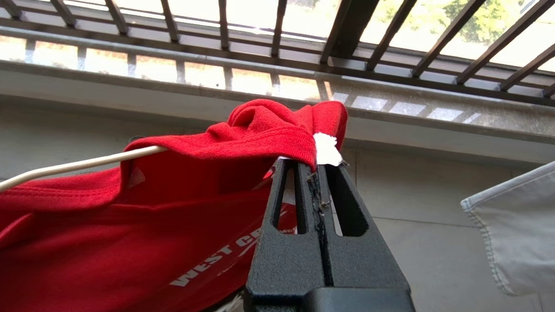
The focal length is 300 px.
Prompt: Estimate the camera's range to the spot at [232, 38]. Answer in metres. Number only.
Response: 0.808

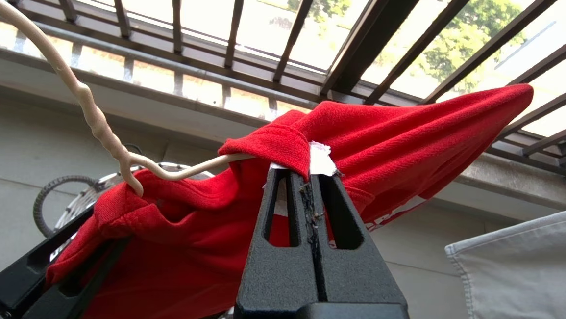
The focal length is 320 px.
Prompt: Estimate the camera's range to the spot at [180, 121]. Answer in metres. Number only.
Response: 0.954

